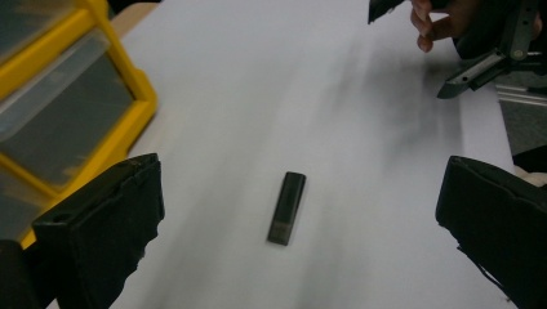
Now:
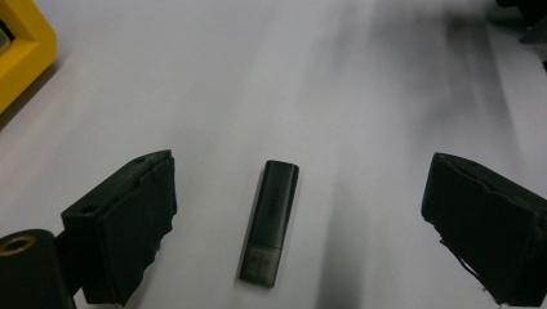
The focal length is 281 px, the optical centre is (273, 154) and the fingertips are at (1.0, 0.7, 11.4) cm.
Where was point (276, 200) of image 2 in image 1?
[290, 195]
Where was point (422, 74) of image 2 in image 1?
[401, 109]
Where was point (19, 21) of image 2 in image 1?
[140, 89]
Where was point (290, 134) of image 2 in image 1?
[303, 155]
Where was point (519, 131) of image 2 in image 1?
[467, 151]
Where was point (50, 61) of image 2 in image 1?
[152, 112]
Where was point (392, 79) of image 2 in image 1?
[378, 114]
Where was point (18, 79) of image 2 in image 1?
[138, 124]
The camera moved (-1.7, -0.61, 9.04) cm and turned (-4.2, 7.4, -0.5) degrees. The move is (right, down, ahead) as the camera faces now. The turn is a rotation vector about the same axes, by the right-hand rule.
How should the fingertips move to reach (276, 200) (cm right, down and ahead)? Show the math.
Match in image 1: (290, 195)
Lens distortion: small
With the camera's turn undone = (290, 195) rotated by (4.2, -7.4, 0.5) degrees = (253, 174)
Shift in y = 174 - 200 = -26 px
Pixels from centre = 174 - 154 = 20 px
Depth = (focal length * move down - pixels from centre * move ahead) / shift = (281 * (-0.61) - 20 * 9.04) / (-26) = (-171.41 - 180.8) / (-26) = -352.21 / (-26) = 13.5 cm
Right of the camera = (x - centre x) * depth / focal length = (276 - 273) * 13.5 / 281 = 0.1 cm
Down from the camera = (y - centre y) * depth / focal length = (200 - 154) * 13.5 / 281 = 2.2 cm
From the fingertips = (right, down, depth) - fingertips = (0.1, 2.2, 13.5) - (1.0, 0.7, 11.4) = (-0.9, 1.5, 2.1) cm
If I closed now, would that point be between the fingertips? no
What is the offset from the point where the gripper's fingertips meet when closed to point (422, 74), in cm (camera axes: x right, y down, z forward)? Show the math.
Match in image 1: (401, 109)
Lens distortion: small
With the camera's turn undone = (401, 109) rotated by (4.2, -7.4, 0.5) degrees = (361, 91)
Shift in x = 361 - 422 = -61 px
Pixels from centre = 361 - 273 = 88 px
Depth = (focal length * move right - pixels from centre * move ahead) / shift = (281 * (-1.7) - 88 * 9.04) / (-61) = (-477.7 - 795.52) / (-61) = -1273.22 / (-61) = 20.9 cm
Right of the camera = (x - centre x) * depth / focal length = (422 - 273) * 20.9 / 281 = 11.1 cm
Down from the camera = (y - centre y) * depth / focal length = (74 - 154) * 20.9 / 281 = -6.0 cm
From the fingertips = (right, down, depth) - fingertips = (11.1, -6.0, 20.9) - (1.0, 0.7, 11.4) = (10.1, -6.7, 9.5) cm
If I closed now, would that point be between the fingertips? no
